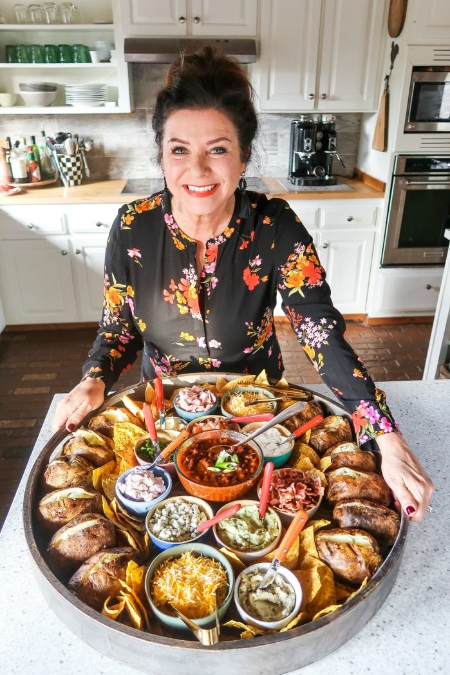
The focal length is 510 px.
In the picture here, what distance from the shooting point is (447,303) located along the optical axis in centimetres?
247

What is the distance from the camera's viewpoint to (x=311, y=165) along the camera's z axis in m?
3.71

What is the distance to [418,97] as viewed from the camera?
3296 mm

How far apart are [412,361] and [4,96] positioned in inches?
132

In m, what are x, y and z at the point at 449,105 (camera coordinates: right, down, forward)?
(1.48, -1.53, 3.33)

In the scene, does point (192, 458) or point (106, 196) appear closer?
point (192, 458)

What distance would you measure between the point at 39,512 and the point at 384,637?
2.11 ft

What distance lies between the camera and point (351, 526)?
93 cm

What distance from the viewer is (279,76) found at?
3.43 metres

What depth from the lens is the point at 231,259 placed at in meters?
1.45

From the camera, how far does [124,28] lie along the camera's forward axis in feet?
10.6

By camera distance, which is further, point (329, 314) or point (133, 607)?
point (329, 314)

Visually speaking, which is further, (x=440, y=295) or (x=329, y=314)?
(x=440, y=295)

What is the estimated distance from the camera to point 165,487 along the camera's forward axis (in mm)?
1031

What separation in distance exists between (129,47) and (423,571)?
3.28m

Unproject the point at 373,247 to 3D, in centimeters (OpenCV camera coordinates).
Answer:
(109, -66, 371)

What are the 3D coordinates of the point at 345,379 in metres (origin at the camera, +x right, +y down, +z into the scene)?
(0.29, 0.10, 1.20)

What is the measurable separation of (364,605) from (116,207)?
309cm

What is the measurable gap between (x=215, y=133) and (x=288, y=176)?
2.87 m

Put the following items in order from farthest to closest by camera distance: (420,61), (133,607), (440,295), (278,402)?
(420,61) > (440,295) > (278,402) > (133,607)

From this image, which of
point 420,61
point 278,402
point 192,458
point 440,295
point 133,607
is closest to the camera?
point 133,607

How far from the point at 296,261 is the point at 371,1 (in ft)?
9.31

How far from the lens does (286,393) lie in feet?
4.29
